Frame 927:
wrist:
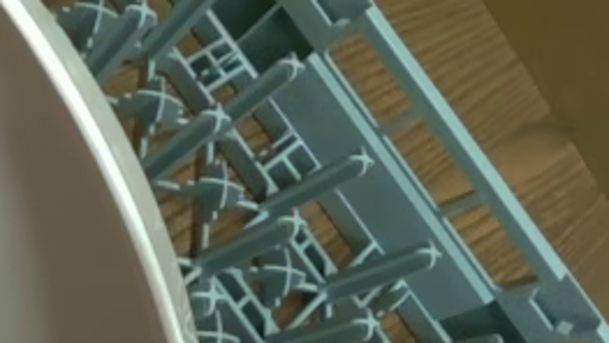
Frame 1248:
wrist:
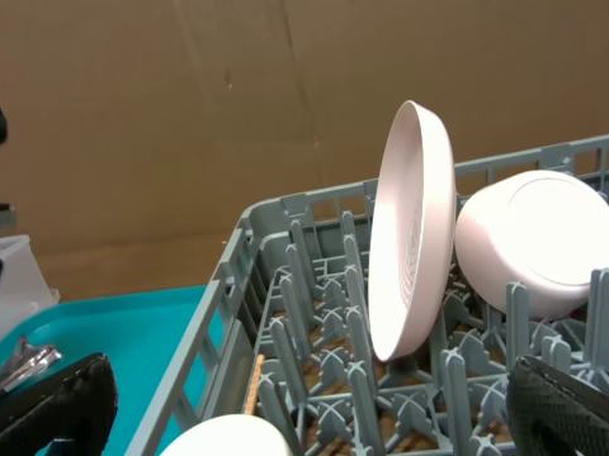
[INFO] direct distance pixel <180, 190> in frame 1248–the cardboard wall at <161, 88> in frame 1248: 16.4 centimeters
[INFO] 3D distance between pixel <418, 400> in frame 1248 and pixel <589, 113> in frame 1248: 45.7 centimeters
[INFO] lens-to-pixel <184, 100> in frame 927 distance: 39.3 centimeters
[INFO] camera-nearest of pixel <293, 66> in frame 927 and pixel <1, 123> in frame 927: Pixel <1, 123> in frame 927
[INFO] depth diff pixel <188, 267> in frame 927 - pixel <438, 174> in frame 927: -7.1 centimeters
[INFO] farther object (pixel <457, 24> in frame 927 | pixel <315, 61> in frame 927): Pixel <457, 24> in frame 927
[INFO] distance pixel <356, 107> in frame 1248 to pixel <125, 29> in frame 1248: 34.5 centimeters
